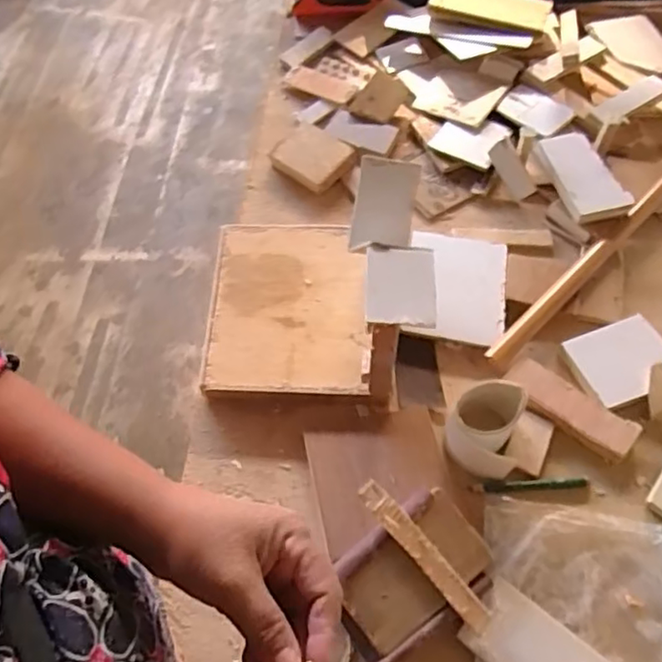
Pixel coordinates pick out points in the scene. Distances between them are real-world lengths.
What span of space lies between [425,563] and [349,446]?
10.6 centimetres

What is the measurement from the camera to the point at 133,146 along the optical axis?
6.322ft

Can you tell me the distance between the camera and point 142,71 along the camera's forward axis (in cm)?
212.4

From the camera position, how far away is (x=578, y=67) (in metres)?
0.71

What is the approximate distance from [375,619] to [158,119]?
1.88 metres

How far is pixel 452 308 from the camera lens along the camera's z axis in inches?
22.23

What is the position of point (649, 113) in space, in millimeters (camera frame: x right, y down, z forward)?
(350, -240, 694)

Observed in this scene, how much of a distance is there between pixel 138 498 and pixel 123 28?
2414 mm

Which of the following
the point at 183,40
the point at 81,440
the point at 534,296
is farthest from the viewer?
the point at 183,40

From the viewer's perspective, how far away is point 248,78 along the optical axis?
207.0 cm

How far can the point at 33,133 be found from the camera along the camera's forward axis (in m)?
1.96

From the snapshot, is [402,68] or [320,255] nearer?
[320,255]

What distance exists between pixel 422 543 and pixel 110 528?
20.9 cm

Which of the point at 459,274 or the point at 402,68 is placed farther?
the point at 402,68

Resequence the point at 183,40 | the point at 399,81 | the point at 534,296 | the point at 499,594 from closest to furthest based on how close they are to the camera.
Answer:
the point at 499,594, the point at 534,296, the point at 399,81, the point at 183,40

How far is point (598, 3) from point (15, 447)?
0.81 m

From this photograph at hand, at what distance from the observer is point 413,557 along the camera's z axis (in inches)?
17.05

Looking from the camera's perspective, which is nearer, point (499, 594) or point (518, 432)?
point (499, 594)

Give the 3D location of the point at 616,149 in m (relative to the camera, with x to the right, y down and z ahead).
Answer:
(0.299, -0.191, 0.660)

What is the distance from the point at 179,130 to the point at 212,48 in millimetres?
431

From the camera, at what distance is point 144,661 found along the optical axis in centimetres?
35.2

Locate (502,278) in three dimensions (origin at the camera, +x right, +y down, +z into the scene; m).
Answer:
(0.158, -0.049, 0.579)

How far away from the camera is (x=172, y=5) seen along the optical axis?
230.8 centimetres
